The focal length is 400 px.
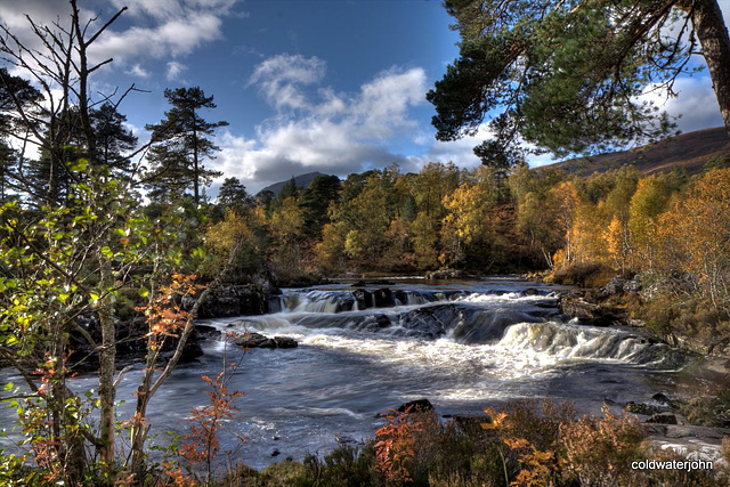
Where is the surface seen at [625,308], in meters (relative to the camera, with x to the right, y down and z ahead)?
(11.80, 2.94, 17.91)

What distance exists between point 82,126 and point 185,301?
1845 centimetres

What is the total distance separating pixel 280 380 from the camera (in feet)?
40.4

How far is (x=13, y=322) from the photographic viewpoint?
2967 millimetres

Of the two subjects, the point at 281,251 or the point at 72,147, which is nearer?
the point at 72,147

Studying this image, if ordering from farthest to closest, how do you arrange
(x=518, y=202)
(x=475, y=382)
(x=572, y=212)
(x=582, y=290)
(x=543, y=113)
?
(x=518, y=202), (x=572, y=212), (x=582, y=290), (x=475, y=382), (x=543, y=113)

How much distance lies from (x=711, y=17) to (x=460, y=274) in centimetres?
3688

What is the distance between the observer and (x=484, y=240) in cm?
5338

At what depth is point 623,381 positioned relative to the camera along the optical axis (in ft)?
35.2

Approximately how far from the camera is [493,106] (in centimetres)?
1000

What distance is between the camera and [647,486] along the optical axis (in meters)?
3.88

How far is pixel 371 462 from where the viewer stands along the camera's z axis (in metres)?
5.21

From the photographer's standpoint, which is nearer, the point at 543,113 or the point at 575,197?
the point at 543,113

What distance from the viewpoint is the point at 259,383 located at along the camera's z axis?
12.0 metres

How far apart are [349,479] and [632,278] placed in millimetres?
25214

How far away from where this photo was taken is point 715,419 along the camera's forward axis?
7344 mm

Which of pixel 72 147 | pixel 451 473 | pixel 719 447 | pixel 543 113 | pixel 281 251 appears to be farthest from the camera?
pixel 281 251

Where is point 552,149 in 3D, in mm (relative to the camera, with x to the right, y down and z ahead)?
(3921, -1955, 8266)

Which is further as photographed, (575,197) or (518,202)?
(518,202)

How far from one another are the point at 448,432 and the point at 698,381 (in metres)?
8.36

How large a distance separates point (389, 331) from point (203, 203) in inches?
643

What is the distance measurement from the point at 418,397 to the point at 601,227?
34.1 meters

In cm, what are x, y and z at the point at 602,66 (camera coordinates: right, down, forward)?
(414, -308, 689)
